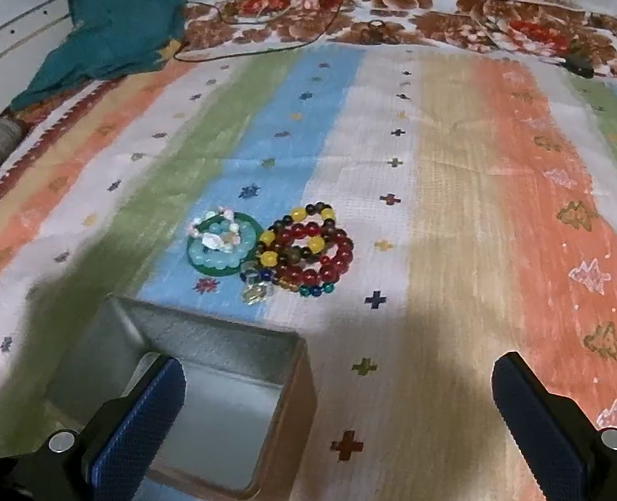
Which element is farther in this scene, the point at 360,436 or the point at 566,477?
the point at 360,436

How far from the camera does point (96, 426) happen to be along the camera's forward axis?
72 mm

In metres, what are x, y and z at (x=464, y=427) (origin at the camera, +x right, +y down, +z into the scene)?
(0.093, 0.108, 0.205)

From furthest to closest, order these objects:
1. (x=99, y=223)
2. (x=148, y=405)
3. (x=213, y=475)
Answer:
(x=99, y=223) → (x=213, y=475) → (x=148, y=405)

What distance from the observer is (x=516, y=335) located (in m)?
0.247

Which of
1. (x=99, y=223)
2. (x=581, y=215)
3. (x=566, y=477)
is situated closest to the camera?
(x=566, y=477)

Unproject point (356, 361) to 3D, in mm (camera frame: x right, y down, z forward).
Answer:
(31, 74, 252)

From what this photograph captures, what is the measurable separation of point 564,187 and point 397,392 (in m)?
0.290

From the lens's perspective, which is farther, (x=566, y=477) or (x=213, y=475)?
(x=213, y=475)

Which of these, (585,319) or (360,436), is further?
(585,319)

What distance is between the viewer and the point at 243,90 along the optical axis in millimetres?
582

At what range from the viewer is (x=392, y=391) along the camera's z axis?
0.754ft

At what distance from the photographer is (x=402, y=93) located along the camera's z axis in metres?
0.516

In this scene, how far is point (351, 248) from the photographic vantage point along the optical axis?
1.052 ft

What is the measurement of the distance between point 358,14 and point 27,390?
92.3 cm

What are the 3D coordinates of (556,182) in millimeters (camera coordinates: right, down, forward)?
(262, -74, 349)

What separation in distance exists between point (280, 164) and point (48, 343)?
0.301 meters

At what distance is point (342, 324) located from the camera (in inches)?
10.84

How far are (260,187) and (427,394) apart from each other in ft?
0.864

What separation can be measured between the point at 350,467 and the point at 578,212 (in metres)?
0.318

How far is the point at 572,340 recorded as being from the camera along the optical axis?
0.236 meters

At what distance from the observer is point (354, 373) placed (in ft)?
0.805

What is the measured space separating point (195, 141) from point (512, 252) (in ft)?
1.325
